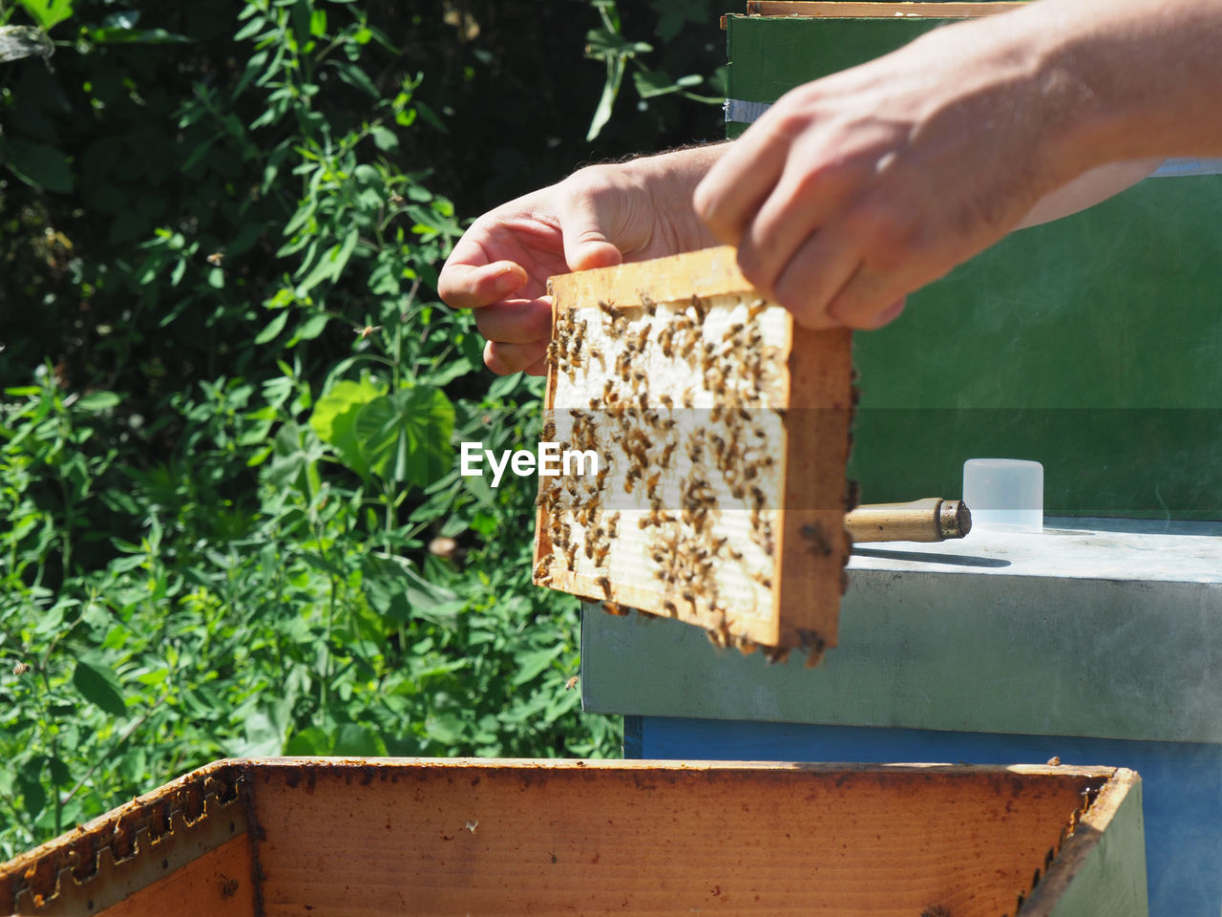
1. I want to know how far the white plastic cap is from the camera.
114.0 cm
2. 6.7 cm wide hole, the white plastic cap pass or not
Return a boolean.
true
